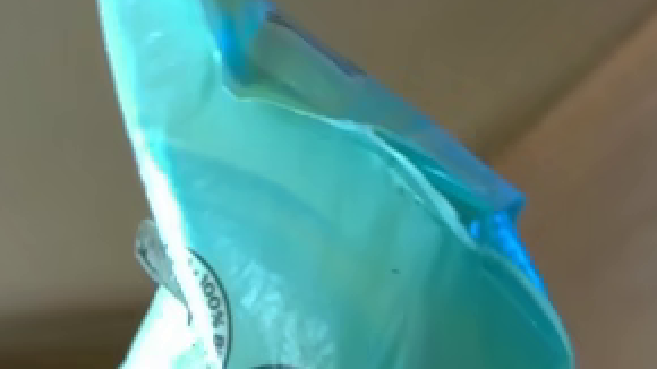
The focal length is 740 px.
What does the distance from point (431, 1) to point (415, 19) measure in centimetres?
1.5

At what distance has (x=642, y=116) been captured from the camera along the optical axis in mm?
396

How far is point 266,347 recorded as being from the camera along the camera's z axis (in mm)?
70

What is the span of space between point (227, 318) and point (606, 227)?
1.322 ft

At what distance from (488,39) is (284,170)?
1.054 feet

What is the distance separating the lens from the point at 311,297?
71 millimetres

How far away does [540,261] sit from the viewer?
510mm

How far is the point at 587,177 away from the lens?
0.449 metres

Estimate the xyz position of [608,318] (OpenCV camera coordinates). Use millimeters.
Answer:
(165, 78, 442)

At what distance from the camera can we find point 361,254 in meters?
0.073

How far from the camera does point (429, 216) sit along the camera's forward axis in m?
0.074

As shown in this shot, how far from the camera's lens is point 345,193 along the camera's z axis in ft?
0.245

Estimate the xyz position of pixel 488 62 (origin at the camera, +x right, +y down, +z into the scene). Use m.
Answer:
(0.088, -0.068, 0.401)

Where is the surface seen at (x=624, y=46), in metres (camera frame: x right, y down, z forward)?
(0.165, -0.077, 0.403)

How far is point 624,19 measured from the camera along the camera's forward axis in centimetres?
38.1

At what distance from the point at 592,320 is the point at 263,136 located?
425 millimetres

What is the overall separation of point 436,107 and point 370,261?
38.1 centimetres

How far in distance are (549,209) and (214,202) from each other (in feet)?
1.471
